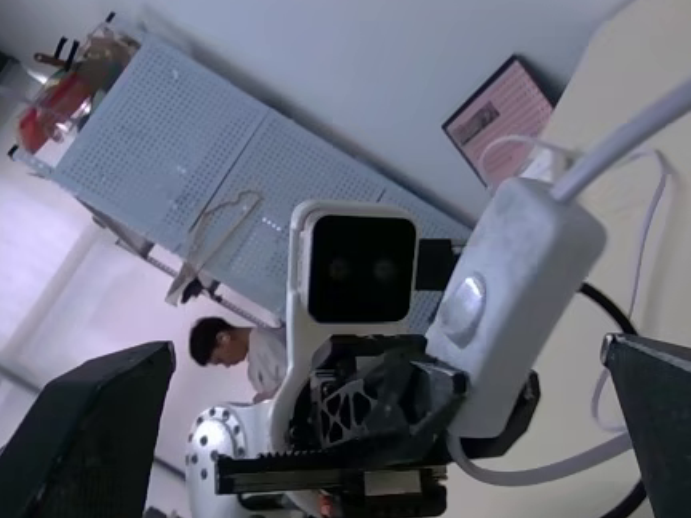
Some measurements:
**How far back from the lens is the switch near <517, 304>?**
Approximately 12.4 cm.

**State how much farther from the camera the point at <663, 306> is than the point at <399, 374>.**
Around 25.4 cm deeper.

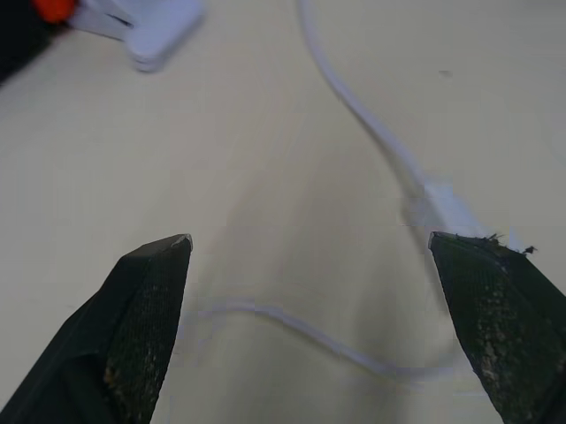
**How far back from the lens is the point at <187, 238>?**
Approximately 10.5 cm.

**State how much farther from the camera the point at <336, 88> is than the point at <352, 249>.**
Around 4.9 cm deeper.

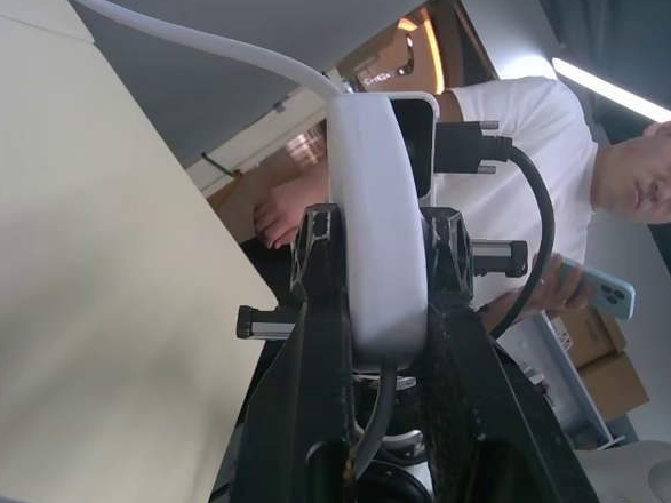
**How far back from the lens is the switch near <375, 236>?**
Approximately 8.0 cm.

